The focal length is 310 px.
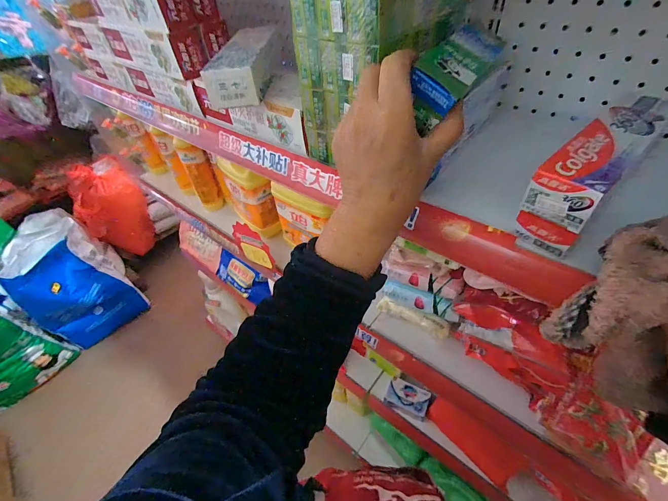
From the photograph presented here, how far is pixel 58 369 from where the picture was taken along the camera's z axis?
150.0 centimetres

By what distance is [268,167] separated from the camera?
0.43 meters

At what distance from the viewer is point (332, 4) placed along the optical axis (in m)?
0.26

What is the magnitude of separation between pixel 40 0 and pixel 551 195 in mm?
1089

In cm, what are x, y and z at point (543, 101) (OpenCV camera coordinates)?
(29.6, -21.0, 44.1)

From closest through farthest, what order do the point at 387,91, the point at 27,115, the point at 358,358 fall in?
the point at 387,91 < the point at 358,358 < the point at 27,115

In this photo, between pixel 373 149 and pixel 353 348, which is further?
pixel 353 348

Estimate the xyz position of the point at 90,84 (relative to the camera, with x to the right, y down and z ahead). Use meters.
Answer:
(-0.541, -0.368, 0.696)

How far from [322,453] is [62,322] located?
128.6 cm

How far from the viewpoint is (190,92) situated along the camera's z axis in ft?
1.61

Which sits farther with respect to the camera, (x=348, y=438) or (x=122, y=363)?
(x=122, y=363)

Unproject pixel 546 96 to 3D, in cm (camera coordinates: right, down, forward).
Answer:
(29.7, -21.5, 43.6)

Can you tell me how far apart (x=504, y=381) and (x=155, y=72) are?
73.9 cm

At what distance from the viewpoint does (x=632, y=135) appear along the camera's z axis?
0.26 meters

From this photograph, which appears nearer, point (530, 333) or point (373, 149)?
point (373, 149)

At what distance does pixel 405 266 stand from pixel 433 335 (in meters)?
0.12

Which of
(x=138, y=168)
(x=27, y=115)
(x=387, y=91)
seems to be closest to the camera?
(x=387, y=91)

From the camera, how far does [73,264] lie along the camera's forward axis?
1.36 meters

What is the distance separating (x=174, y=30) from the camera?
16.93 inches

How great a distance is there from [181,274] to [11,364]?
2.583 feet

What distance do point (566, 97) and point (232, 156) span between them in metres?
0.48

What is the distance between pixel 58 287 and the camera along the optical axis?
130.6 centimetres

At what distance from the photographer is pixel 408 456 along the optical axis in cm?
91.0
